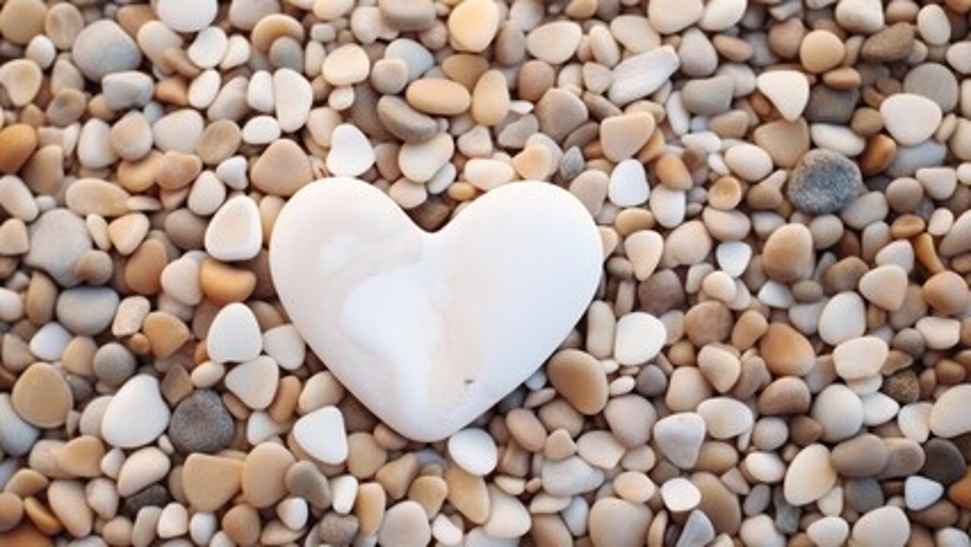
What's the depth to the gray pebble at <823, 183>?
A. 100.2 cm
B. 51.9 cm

B.

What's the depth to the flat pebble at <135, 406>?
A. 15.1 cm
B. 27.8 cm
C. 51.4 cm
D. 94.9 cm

C.

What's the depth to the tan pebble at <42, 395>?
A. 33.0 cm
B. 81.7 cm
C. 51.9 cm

C.

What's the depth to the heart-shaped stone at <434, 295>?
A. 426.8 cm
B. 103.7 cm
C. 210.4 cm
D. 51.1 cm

D.

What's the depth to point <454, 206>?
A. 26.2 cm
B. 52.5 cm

B.

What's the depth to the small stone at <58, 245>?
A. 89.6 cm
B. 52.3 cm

B.

